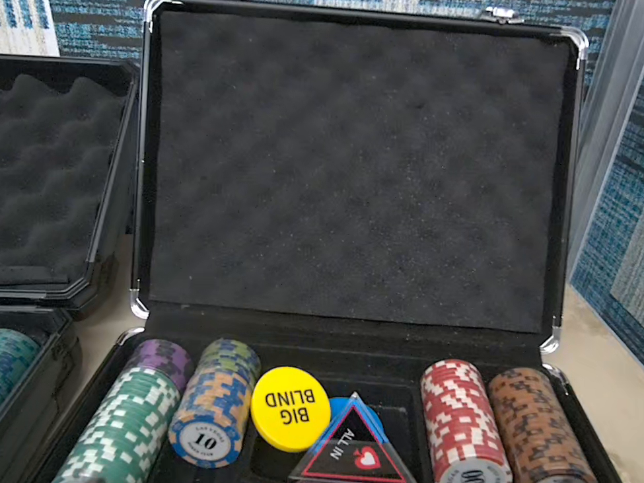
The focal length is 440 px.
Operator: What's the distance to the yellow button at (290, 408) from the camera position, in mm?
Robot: That's 265 mm.
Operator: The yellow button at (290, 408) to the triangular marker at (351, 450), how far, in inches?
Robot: Approximately 1.7 in.
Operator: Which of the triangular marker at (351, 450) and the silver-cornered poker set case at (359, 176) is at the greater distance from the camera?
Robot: Looks like the silver-cornered poker set case.
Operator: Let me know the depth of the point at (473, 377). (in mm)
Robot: The point at (473, 377) sits about 270 mm away.
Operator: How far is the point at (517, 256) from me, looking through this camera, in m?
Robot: It's roughly 0.315 m from the lens.
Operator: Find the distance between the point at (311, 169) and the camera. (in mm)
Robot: That's 322 mm.
